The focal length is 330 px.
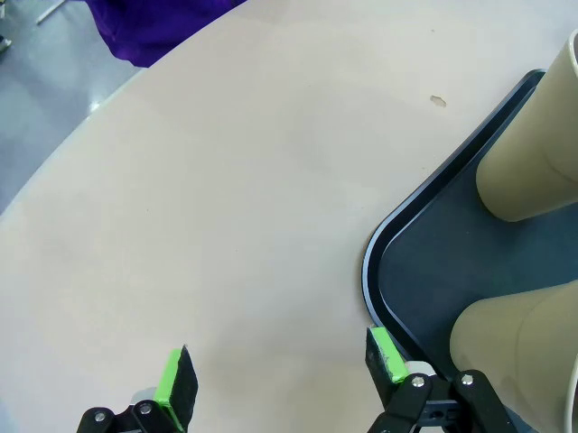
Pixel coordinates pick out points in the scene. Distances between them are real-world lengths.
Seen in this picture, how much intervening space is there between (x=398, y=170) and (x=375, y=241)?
65 millimetres

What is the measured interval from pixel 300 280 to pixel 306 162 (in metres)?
0.095

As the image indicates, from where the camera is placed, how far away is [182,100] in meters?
0.288

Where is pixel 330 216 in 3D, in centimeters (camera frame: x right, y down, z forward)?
(3.7, -0.5, 25.2)

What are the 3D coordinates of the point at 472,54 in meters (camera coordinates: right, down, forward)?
(0.200, -0.178, 0.273)

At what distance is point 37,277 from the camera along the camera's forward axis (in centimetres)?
26.6

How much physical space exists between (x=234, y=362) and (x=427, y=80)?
301 millimetres

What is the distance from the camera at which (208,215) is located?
262mm

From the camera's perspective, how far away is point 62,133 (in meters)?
1.377

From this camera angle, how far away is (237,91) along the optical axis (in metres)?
0.284

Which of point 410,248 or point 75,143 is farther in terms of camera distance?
point 75,143

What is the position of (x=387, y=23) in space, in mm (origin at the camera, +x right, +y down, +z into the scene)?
(111, -210, 289)

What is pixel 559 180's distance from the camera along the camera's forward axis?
0.152 meters

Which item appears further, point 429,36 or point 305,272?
point 429,36

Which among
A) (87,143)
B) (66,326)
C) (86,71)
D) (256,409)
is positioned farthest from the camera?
(86,71)

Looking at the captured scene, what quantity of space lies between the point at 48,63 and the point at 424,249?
2343 millimetres

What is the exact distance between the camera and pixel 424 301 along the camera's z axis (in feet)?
0.752

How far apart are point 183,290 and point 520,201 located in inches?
10.64

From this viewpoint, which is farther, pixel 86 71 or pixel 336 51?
pixel 86 71

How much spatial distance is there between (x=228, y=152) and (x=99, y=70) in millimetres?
1701

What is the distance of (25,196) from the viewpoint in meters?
0.289

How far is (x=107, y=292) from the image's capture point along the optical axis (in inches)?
10.09

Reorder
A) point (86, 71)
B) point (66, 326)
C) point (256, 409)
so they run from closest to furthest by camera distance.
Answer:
point (256, 409) → point (66, 326) → point (86, 71)
